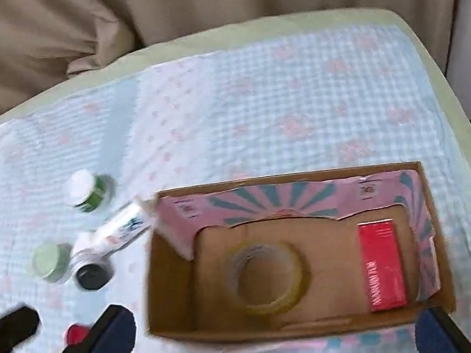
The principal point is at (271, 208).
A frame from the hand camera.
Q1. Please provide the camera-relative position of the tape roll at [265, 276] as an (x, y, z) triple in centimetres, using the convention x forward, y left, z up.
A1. (40.9, 0.6, -8.2)

